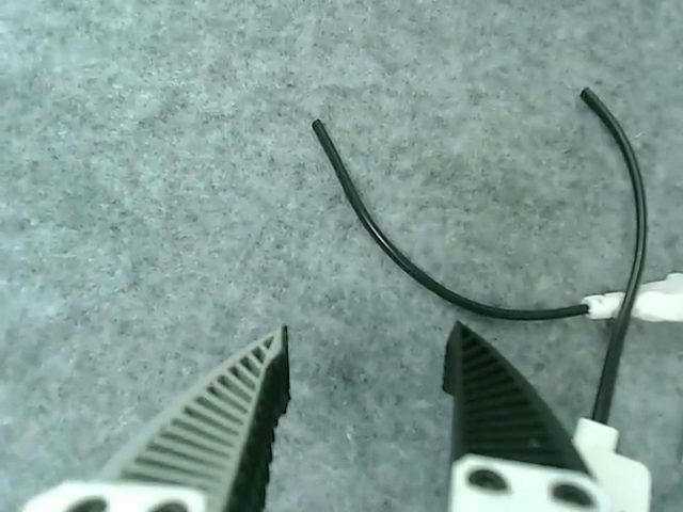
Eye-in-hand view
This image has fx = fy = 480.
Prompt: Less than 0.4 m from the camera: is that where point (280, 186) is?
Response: Yes.

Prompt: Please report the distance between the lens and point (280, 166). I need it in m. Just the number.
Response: 0.200

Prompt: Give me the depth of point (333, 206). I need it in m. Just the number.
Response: 0.200

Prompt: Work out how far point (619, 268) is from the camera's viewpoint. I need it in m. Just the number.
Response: 0.209

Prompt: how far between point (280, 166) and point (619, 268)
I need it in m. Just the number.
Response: 0.151

